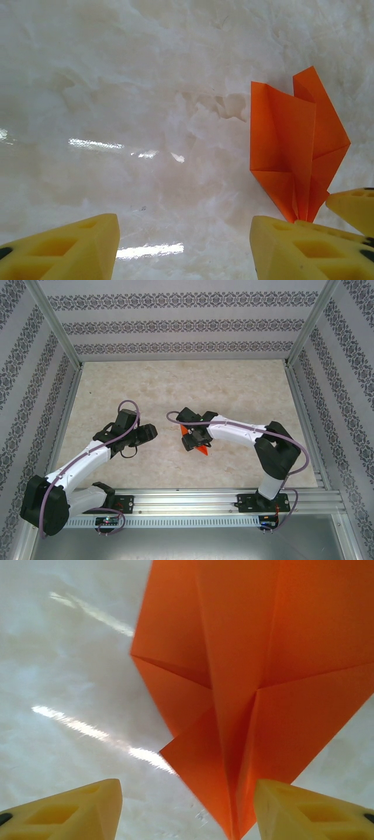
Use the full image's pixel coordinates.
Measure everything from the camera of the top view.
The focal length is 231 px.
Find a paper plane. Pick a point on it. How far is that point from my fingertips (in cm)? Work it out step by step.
Where the fingertips would meet: pixel (185, 225), depth ≈ 9.4 cm
Paper plane: pixel (292, 146), depth ≈ 25.1 cm
Forward = object depth − fingertip depth = 25.1 − 9.4 = 15.7 cm
Right of the fingertips ≈ 11.9 cm
Down from the fingertips ≈ -3.0 cm
Total distance = √(forward² + right² + down²) = √(15.7² + 11.9² + (-3.0)²) = 19.9 cm
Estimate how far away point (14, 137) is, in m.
0.141
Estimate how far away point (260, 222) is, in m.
0.082
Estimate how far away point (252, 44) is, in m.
0.240
